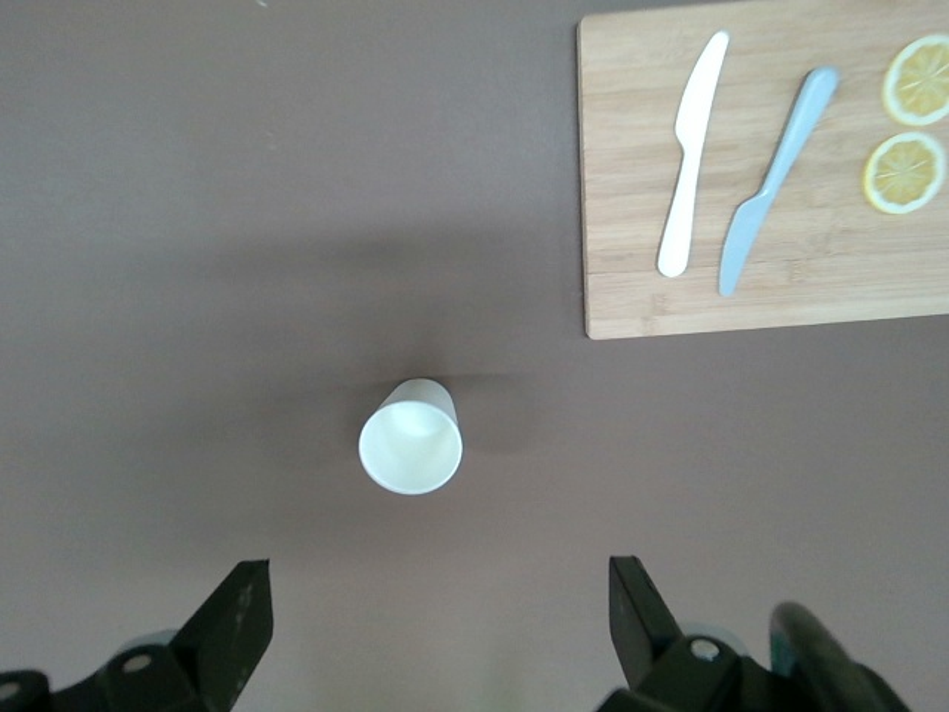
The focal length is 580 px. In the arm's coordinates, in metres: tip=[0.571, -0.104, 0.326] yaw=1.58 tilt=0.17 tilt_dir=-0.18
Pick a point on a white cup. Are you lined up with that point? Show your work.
White cup: at (409, 441)
Where the gripper would land: (473, 317)
Offset right in the picture ≈ -0.056 m
Offset up in the picture ≈ -0.103 m
Picture right, in the arm's axes = (cos(yaw), sin(yaw)) = (cos(1.58), sin(1.58)) = (-0.009, 1.000)
Picture up, in the arm's axes = (-sin(yaw), cos(yaw)) = (-1.000, -0.009)
Move = offset right × picture right + offset up × picture up = -0.056 × (-0.009, 1.000) + (-0.103) × (-1.000, -0.009) = (0.104, -0.055) m
New position = tip + move = (0.571, -0.104) + (0.104, -0.055) = (0.675, -0.159) m
Distance to move = √(0.104² + (-0.055)²) = 0.118 m
Lined up (within 0.02 m)? 0.118 ≥ 0.02, so no
